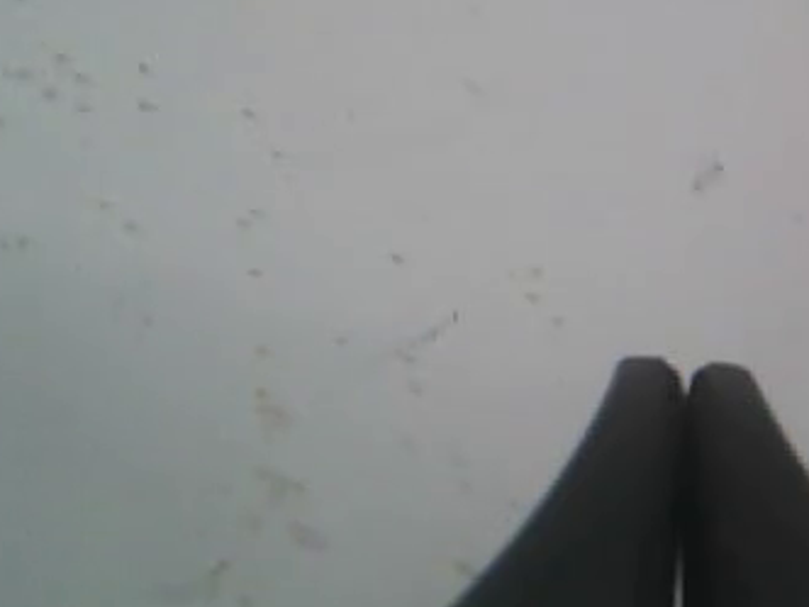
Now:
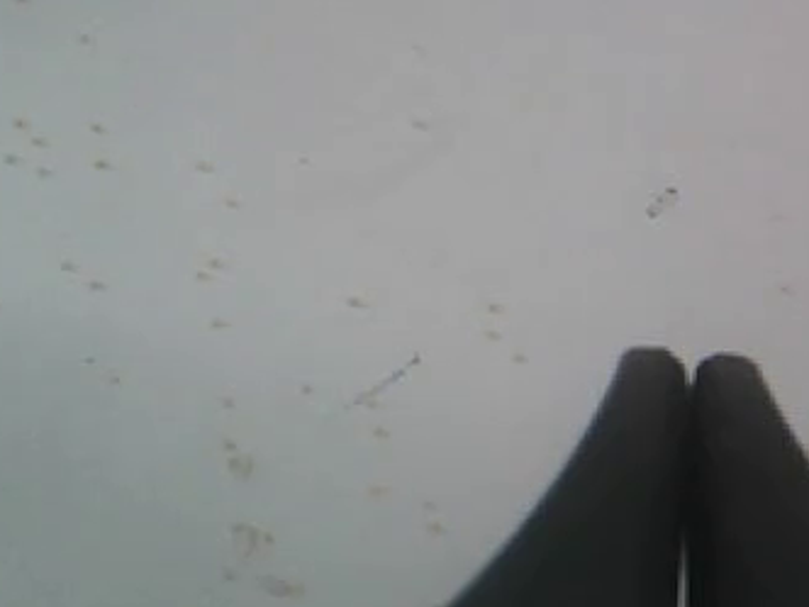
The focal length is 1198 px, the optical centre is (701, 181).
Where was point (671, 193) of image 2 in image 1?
[717, 170]
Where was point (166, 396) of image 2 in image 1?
[198, 340]
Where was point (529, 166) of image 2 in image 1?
[570, 136]
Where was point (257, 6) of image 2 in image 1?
out of view
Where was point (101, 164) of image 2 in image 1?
[142, 104]
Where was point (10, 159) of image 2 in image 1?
[50, 93]
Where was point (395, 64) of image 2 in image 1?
[443, 26]
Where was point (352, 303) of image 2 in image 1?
[388, 259]
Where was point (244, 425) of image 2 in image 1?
[275, 373]
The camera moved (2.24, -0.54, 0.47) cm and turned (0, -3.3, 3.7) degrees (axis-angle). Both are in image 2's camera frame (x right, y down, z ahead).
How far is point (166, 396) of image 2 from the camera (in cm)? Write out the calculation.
Same point in image 1: (198, 340)
Lens distortion: small
Corrected for the turn = (198, 340) rotated by (0, 3.3, -3.7) degrees = (288, 366)
Shift in x = 288 - 166 = 122 px
Pixels from centre = 288 - 701 = -413 px
Depth = (focal length × move right - pixels from centre × move ahead) / shift = (1198 × 2.24 - (-413) × 0.47) / 122 = (2683.52 - (-194.11)) / 122 = 2877.63 / 122 = 23.6 cm
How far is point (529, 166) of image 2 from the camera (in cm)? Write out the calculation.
Same point in image 1: (570, 136)
Lens distortion: small
Corrected for the turn = (570, 136) rotated by (0, 3.3, -3.7) degrees = (637, 142)
Shift in x = 637 - 529 = 108 px
Pixels from centre = 637 - 701 = -64 px
Depth = (focal length × move right - pixels from centre × move ahead) / shift = (1198 × 2.24 - (-64) × 0.47) / 108 = (2683.52 - (-30.08)) / 108 = 2713.6 / 108 = 25.1 cm
